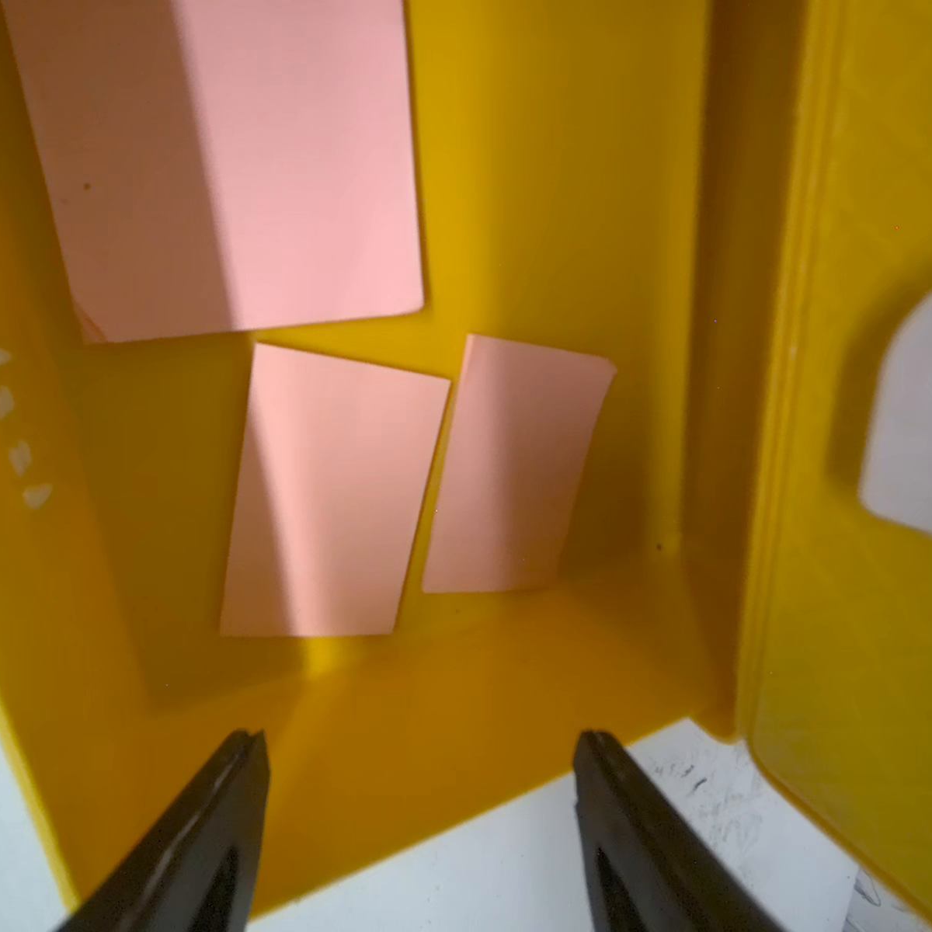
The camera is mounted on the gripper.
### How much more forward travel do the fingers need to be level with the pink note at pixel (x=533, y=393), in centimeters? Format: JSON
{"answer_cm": 9.7}

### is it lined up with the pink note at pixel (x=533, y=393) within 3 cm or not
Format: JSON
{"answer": false}

